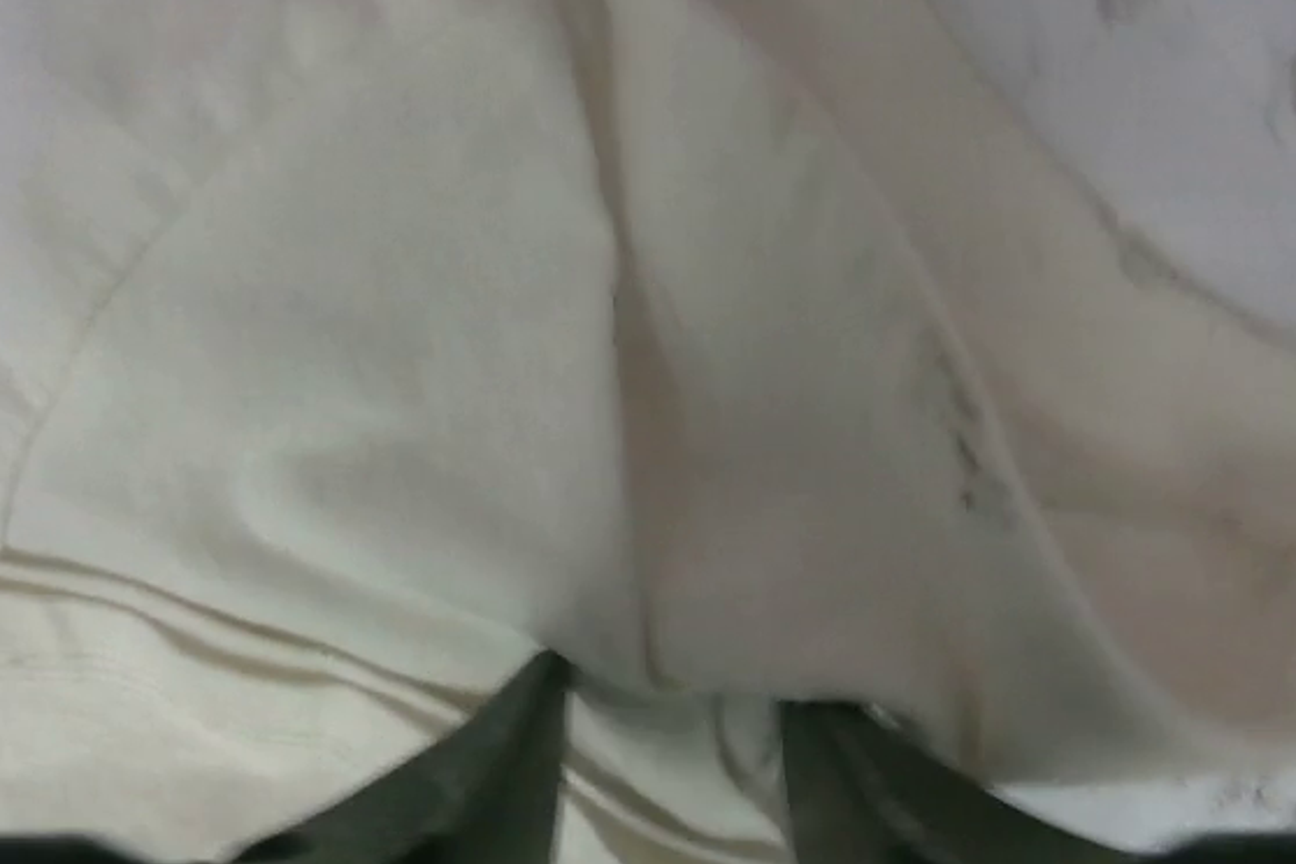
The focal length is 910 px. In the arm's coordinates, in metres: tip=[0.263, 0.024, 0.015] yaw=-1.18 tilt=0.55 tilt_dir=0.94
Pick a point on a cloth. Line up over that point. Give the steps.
Cloth: at (412, 335)
Spot straight below the gripper: (671, 672)
Offset right in the picture ≈ -0.041 m
Offset up in the picture ≈ 0.053 m
Picture right, in the arm's axes = (cos(yaw), sin(yaw)) = (cos(-1.18), sin(-1.18)) = (0.381, -0.925)
Picture up, in the arm's axes = (-sin(yaw), cos(yaw)) = (0.925, 0.381)
Move = offset right · picture right + offset up · picture up = -0.041 · (0.381, -0.925) + 0.053 · (0.925, 0.381) = (0.033, 0.058) m
New position = tip + move = (0.263, 0.024) + (0.033, 0.058) = (0.296, 0.082) m
Length of the move = √(0.033² + 0.058²) = 0.067 m
Lined up before moving (within 0.02 m)? 0.067 ≥ 0.02, so no
